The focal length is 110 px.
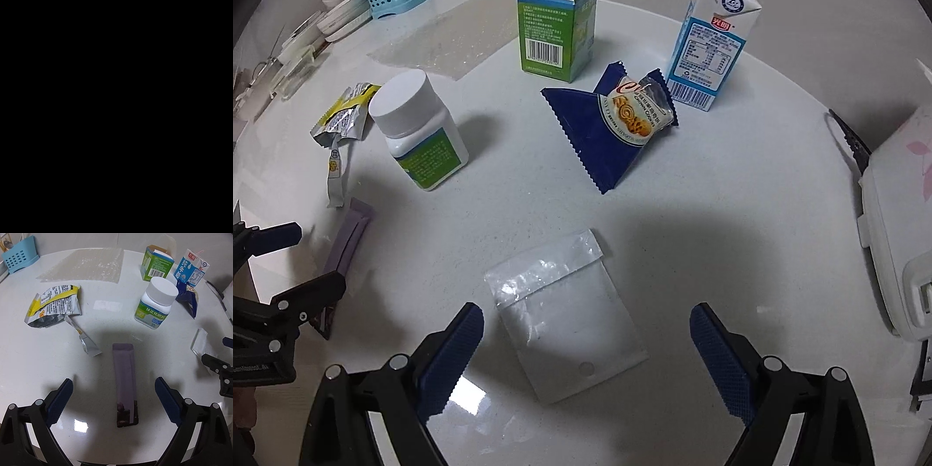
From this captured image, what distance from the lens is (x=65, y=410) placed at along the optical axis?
108 millimetres

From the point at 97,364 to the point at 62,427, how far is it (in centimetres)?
9.6

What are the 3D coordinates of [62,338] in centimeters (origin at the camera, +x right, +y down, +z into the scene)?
(-7.4, -1.5, 13.9)

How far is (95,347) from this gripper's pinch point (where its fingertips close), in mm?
47

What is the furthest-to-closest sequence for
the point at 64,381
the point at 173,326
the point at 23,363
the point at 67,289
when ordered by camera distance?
the point at 173,326
the point at 67,289
the point at 23,363
the point at 64,381

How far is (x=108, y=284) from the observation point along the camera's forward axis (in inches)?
7.29

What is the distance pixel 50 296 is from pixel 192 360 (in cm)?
25.4

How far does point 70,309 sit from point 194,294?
218mm

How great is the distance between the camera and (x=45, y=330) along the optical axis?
5.52 inches

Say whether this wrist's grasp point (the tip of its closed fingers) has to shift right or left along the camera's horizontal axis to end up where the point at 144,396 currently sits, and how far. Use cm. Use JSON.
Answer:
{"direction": "right", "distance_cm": 3.9}

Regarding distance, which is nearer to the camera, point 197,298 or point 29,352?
point 29,352

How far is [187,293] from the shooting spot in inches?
6.05

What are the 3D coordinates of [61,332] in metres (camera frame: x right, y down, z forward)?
(-0.078, -0.025, 0.142)

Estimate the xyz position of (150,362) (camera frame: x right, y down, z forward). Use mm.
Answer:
(45, 17, 141)

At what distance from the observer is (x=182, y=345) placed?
156mm

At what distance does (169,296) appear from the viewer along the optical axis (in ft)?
0.33

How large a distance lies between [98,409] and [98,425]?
2.2cm

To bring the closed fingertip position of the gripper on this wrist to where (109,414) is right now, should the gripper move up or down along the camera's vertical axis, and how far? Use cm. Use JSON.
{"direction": "down", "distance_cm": 4.0}

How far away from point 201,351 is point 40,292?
0.33 meters

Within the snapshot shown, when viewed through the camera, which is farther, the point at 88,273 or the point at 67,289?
the point at 88,273

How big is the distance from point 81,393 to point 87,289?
0.566 ft

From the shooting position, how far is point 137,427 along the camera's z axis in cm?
11.0

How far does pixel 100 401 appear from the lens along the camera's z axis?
118 mm

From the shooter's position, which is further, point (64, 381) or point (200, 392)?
point (200, 392)

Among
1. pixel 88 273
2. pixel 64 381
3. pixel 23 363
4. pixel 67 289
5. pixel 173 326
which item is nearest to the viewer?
pixel 64 381

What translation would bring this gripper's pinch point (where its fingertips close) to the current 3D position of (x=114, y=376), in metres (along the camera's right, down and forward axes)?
(0.001, -0.004, 0.000)

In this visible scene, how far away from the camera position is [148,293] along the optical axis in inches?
4.51
